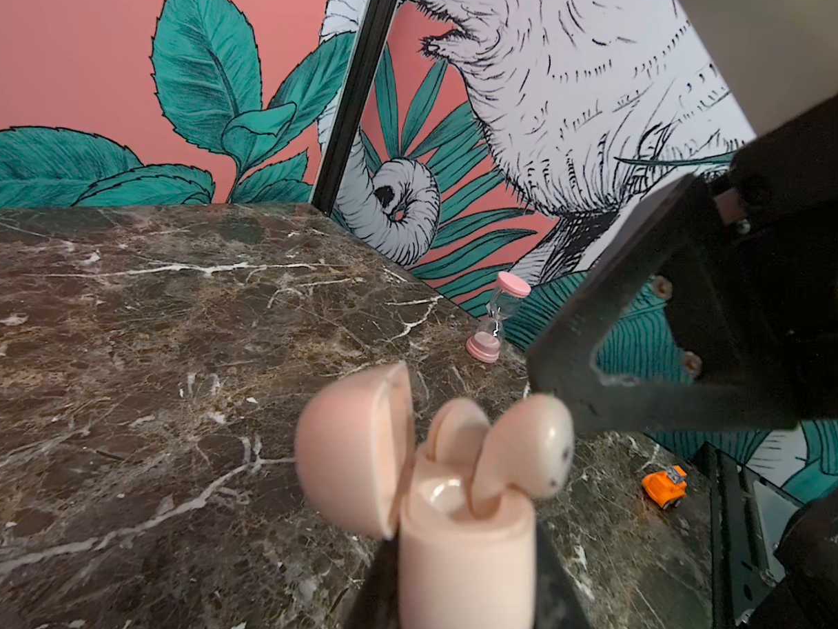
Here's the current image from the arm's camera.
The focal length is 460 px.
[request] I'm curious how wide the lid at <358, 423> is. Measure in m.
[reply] Approximately 0.02 metres.
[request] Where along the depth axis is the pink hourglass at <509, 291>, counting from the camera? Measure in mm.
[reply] Maybe 549 millimetres.
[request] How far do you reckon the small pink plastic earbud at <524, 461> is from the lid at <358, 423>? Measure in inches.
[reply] About 1 inch, straight-line.
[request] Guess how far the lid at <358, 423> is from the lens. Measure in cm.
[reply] I'd say 7 centimetres.
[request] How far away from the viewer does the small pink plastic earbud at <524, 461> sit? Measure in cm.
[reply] About 8 centimetres from the camera.
